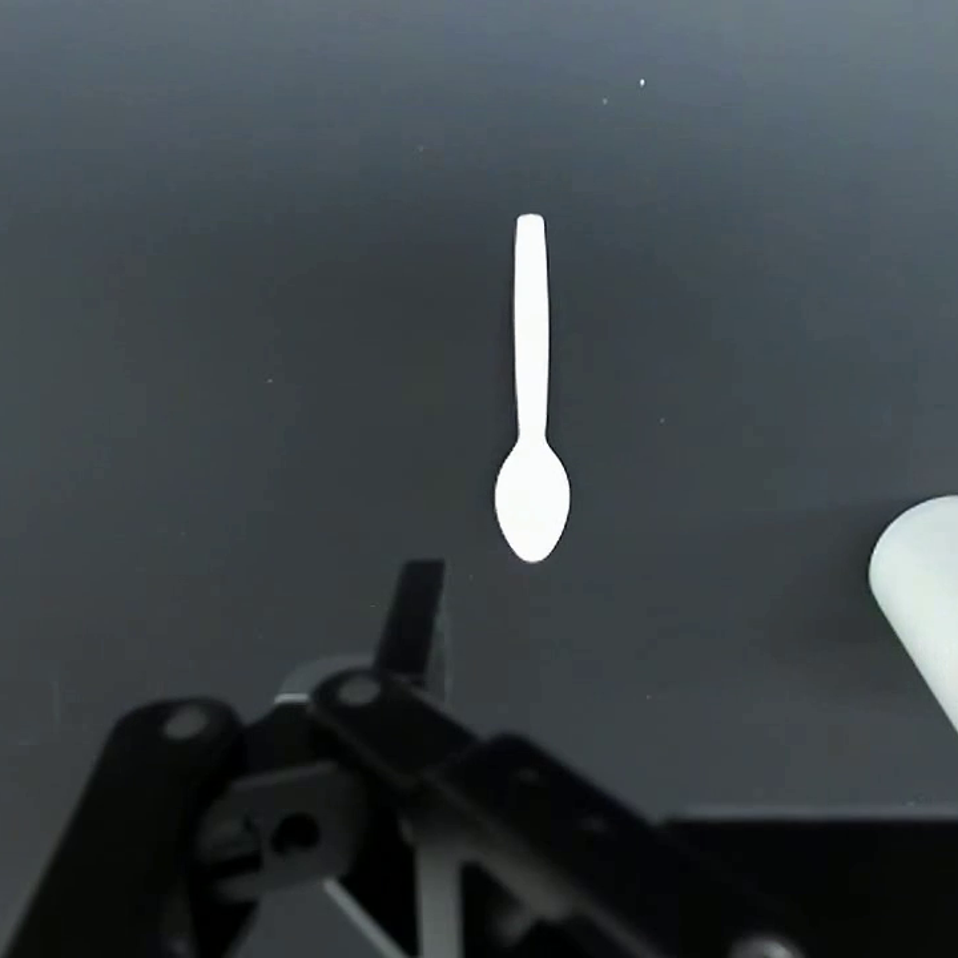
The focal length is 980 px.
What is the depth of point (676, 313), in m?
0.400
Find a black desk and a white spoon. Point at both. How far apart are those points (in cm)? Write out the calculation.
Black desk: at (79, 401), depth: about 39.6 cm
White spoon: at (530, 387), depth: about 40.7 cm
Offset in the image plane: about 18.3 cm
Depth offset = 40.7 - 39.6 = 1.1 cm
Distance = sqrt(offset in the image plane^2 + depth offset^2) = sqrt(18.3^2 + 1.1^2) = 18.3 cm
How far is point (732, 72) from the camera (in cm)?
36.3
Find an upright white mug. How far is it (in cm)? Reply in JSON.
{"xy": [936, 604], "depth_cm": 38.7}
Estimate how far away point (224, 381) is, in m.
0.397
